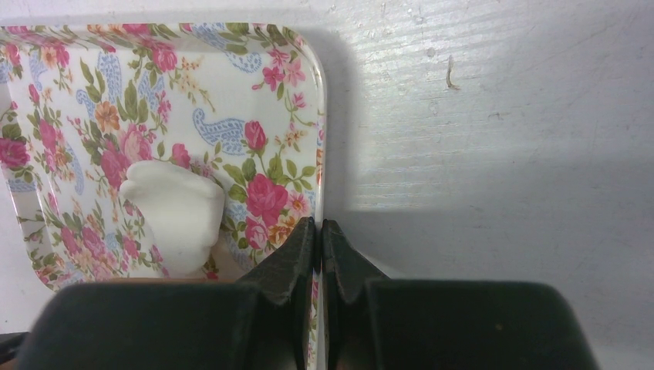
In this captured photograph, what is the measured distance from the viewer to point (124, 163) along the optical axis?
0.687 feet

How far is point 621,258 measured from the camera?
0.103 metres

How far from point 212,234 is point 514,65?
0.157 m

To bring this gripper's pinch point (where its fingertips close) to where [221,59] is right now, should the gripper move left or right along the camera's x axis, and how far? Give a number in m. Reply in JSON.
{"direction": "left", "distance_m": 0.044}

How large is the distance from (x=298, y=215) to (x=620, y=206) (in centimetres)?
11.7

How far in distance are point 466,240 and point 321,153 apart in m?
0.065

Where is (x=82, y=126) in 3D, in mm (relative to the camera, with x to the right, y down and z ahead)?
(-158, -38, 217)

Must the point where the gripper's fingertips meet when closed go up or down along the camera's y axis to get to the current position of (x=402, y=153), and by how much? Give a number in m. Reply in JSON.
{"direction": "up", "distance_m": 0.030}

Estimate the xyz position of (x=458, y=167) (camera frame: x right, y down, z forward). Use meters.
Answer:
(0.047, -0.006, 0.118)

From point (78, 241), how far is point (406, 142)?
0.273 meters

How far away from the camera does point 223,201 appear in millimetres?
178

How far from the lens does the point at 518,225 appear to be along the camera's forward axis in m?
0.114

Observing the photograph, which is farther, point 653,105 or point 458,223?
point 458,223

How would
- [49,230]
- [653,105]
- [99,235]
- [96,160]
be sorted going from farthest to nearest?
[49,230]
[99,235]
[96,160]
[653,105]

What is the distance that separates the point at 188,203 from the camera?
18.1 centimetres

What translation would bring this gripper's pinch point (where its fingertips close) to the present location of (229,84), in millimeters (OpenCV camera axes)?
(-41, -64, 4)

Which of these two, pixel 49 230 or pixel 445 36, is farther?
pixel 49 230

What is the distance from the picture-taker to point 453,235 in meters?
0.126

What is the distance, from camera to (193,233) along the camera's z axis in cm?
18.4

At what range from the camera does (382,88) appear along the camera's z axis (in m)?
0.122

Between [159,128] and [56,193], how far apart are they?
142 mm

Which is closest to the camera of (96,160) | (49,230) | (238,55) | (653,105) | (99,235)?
(653,105)

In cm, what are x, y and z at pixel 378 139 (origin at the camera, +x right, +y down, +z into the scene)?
(2.1, -1.7, 12.9)

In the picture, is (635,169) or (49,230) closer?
(635,169)

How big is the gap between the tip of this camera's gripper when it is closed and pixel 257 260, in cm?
5.2

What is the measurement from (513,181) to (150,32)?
16.6 cm

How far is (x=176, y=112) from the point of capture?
17.4cm
